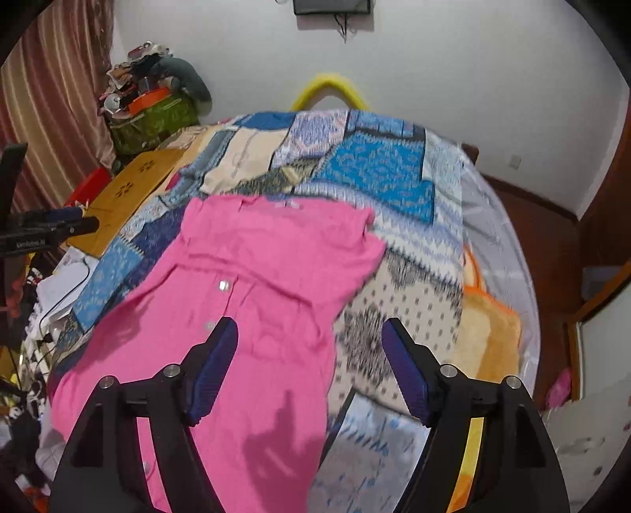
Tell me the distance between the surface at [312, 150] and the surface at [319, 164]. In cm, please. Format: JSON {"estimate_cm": 10.2}
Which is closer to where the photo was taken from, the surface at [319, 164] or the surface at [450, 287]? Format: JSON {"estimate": "surface at [450, 287]"}
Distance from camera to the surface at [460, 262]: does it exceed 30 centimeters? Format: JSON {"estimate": true}
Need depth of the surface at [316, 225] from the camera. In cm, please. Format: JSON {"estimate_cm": 34.8}
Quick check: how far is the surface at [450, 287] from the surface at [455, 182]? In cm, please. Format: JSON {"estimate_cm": 31.0}
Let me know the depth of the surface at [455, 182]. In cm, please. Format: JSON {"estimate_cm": 48.4}
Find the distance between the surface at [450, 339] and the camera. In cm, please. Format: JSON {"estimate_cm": 28.9}
